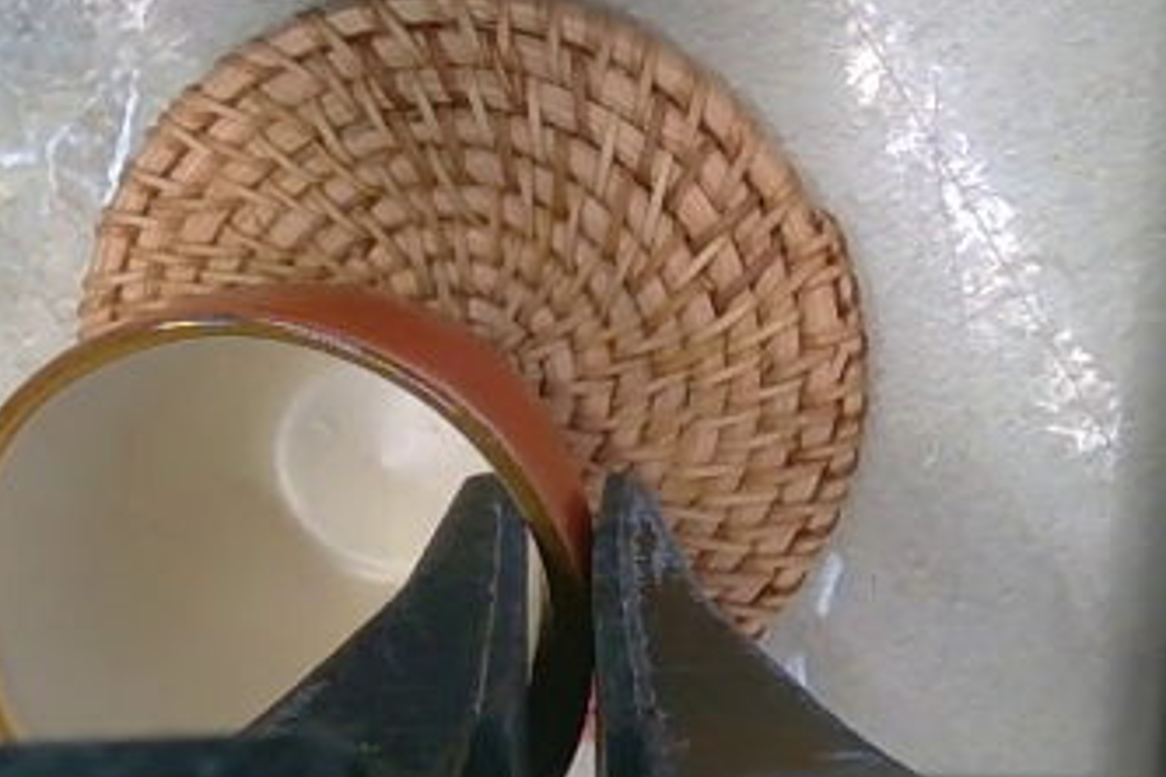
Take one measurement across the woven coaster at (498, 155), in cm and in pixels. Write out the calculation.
Actual size ≈ 9.8 cm
Edges: (180, 97), (864, 403)
Size in pixels = √((864 − 180)² + (403 − 97)²) = 749 px
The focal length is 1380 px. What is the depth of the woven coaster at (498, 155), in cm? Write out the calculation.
Distance from the camera = focal length × actual size / size in pixels = 1380 × 9.8 / 749 = 18.1 cm
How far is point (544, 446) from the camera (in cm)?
13.8
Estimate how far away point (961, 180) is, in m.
0.177
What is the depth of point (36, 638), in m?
0.140
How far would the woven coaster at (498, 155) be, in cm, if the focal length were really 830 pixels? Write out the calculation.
Distance from the camera = focal length × actual size / size in pixels = 830 × 9.8 / 749 = 10.9 cm
